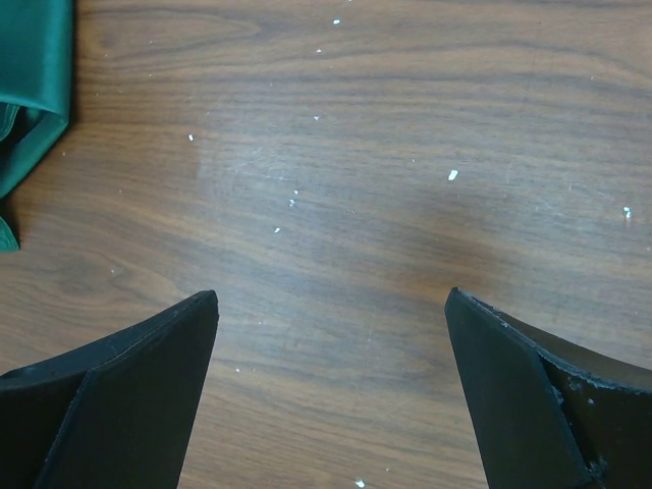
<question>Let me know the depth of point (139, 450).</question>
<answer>Close to 9 centimeters.</answer>
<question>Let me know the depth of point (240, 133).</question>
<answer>Close to 25 centimeters.</answer>
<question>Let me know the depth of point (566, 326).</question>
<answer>Close to 21 centimeters.</answer>
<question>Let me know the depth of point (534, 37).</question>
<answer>Close to 20 centimeters.</answer>
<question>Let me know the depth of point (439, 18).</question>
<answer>Close to 21 centimeters.</answer>
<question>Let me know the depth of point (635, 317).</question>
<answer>Close to 20 centimeters.</answer>
